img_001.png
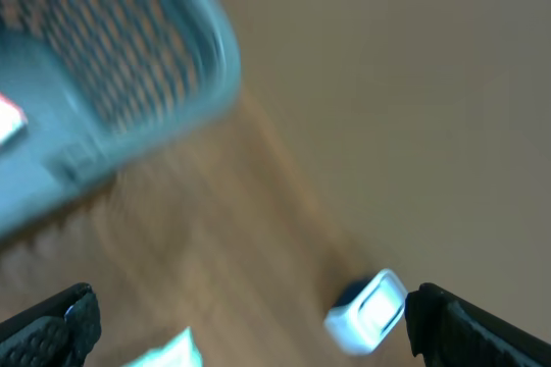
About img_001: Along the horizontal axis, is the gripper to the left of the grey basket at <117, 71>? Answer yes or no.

No

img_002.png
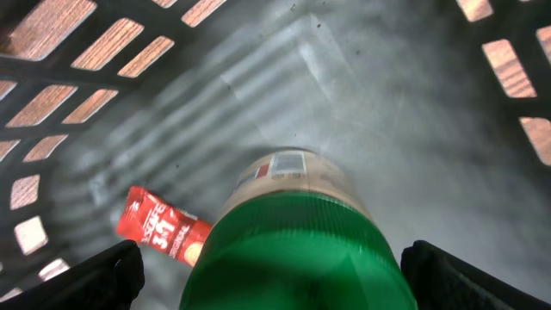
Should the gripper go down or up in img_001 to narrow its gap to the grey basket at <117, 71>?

Up

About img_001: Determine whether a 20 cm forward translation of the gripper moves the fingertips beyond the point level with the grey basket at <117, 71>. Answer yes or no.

No

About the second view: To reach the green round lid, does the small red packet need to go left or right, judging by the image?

Right

